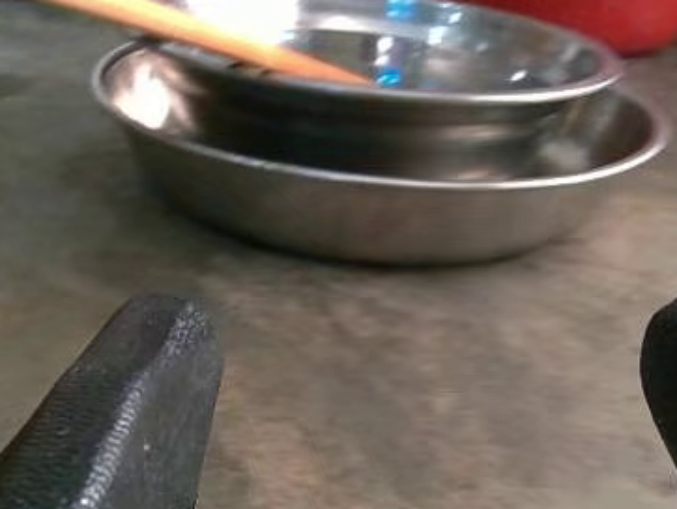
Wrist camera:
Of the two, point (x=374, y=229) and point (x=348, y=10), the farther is point (x=348, y=10).
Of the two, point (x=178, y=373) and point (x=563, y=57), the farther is point (x=563, y=57).
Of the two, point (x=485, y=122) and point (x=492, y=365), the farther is point (x=485, y=122).
